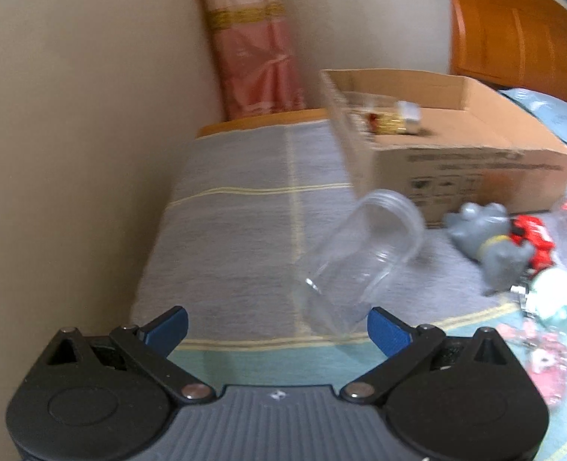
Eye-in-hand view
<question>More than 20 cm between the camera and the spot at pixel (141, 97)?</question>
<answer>Yes</answer>
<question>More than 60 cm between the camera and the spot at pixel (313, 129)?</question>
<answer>No</answer>
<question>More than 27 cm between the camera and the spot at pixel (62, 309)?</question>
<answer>No</answer>
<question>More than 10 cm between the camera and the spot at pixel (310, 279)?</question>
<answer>Yes</answer>
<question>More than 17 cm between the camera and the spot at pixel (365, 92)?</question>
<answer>Yes</answer>
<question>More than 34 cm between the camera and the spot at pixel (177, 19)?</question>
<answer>Yes</answer>
